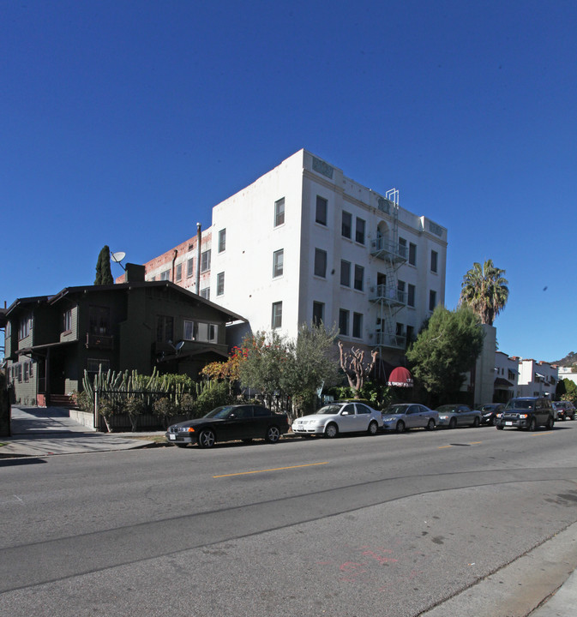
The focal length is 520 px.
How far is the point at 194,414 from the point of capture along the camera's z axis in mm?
22000

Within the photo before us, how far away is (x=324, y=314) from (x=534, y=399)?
12.1 m

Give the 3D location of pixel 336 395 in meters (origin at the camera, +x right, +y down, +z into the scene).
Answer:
(2.67, 4.84, 28.94)

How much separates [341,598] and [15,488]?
21.9ft

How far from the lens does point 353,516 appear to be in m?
7.57

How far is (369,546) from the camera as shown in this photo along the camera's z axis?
620 centimetres

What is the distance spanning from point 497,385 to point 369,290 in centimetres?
1940

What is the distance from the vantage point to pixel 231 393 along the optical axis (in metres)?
24.0

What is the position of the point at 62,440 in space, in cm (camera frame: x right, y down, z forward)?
(-730, 427, 1678)

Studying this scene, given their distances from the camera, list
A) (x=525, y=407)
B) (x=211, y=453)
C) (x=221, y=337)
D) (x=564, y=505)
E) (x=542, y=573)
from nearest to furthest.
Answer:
(x=542, y=573) → (x=564, y=505) → (x=211, y=453) → (x=525, y=407) → (x=221, y=337)

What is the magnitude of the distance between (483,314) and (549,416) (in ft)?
64.3

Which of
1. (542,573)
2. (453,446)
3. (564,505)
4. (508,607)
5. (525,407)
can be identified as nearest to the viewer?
(508,607)

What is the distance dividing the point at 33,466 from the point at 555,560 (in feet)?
33.9

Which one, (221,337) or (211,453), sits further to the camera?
(221,337)

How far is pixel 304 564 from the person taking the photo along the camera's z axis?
5.50 meters

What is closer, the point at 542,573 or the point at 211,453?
the point at 542,573

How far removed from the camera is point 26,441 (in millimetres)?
15961

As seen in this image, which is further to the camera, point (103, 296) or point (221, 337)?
point (221, 337)

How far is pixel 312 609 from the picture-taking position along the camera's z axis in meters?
4.44

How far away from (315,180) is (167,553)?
1059 inches

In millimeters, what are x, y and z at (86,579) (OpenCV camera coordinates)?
(-1903, 2552, 4895)

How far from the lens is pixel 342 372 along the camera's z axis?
29234 mm

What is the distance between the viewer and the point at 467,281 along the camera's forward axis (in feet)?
157
